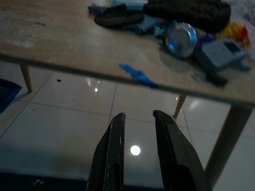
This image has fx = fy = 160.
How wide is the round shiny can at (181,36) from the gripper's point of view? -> 7.0 centimeters
